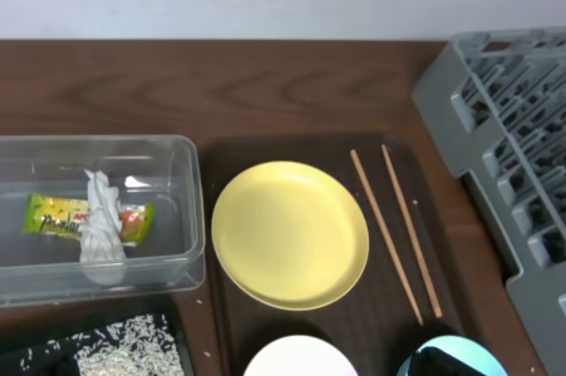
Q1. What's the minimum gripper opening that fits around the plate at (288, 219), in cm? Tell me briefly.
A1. In reality, the plate at (288, 219) is 18.3 centimeters wide.

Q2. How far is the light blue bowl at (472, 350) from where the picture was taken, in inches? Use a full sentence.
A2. Along the camera's viewing axis, the light blue bowl at (472, 350) is 16.6 inches out.

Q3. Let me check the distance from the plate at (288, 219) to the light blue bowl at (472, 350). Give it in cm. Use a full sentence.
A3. The vector from the plate at (288, 219) to the light blue bowl at (472, 350) has a length of 24.1 centimeters.

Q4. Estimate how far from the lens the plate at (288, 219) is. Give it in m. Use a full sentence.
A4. The distance from the camera to the plate at (288, 219) is 0.493 meters.

